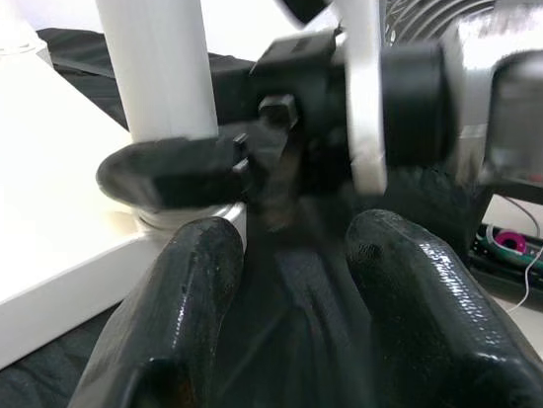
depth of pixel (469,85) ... 0.121 metres
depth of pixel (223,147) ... 0.138 metres
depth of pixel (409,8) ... 0.364 metres
